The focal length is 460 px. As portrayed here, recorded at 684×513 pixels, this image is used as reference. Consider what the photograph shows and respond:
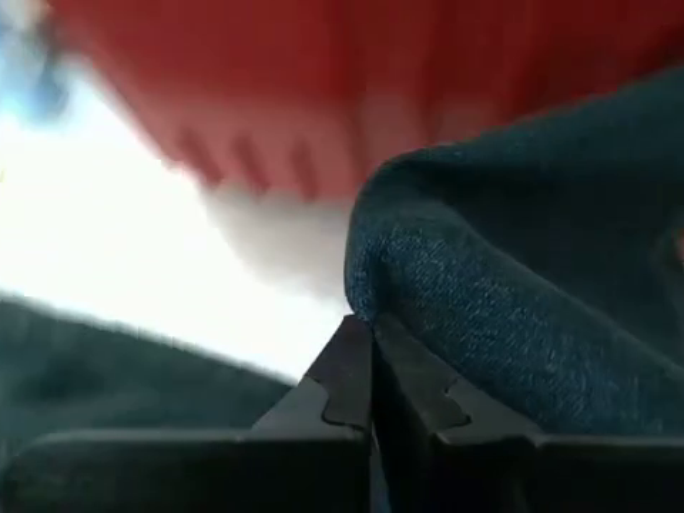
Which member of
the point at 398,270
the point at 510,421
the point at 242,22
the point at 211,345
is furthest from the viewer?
the point at 211,345

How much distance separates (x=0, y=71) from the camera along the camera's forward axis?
31.7cm

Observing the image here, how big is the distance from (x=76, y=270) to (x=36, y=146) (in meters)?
0.127

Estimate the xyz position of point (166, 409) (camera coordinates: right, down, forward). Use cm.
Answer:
(-9.5, 8.3, 24.5)

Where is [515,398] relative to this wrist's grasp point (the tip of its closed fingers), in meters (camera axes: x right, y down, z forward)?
(0.034, 0.014, -0.001)

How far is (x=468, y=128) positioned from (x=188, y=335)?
19.6cm

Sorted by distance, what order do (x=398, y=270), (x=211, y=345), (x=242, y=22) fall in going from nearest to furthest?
(x=398, y=270)
(x=242, y=22)
(x=211, y=345)

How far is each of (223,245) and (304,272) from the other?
59mm

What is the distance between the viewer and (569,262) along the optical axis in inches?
6.44

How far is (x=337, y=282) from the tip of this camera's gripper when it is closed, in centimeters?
17.4

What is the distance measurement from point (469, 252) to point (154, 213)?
10.37 inches

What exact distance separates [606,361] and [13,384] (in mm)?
302

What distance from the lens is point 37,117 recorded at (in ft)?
1.168

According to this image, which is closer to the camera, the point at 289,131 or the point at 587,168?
the point at 587,168

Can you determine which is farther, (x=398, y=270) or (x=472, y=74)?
(x=472, y=74)

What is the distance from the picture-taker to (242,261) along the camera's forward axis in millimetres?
296

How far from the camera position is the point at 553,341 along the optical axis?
0.353ft

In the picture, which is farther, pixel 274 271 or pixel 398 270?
pixel 274 271

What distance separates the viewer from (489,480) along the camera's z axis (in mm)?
45

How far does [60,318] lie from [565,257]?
29.0 cm

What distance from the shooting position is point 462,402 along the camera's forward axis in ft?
0.215

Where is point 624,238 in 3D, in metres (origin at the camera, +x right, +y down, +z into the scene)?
(0.105, -0.007, 0.176)

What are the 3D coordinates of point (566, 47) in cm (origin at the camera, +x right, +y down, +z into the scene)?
(7.4, -6.9, 15.6)

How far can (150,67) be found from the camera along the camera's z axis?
0.197 metres

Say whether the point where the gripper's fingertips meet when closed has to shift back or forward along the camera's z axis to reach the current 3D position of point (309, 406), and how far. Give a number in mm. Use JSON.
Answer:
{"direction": "back", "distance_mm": 47}

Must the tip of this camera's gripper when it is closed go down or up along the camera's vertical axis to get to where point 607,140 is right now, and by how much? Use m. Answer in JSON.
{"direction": "up", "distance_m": 0.057}

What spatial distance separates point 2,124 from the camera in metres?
0.361
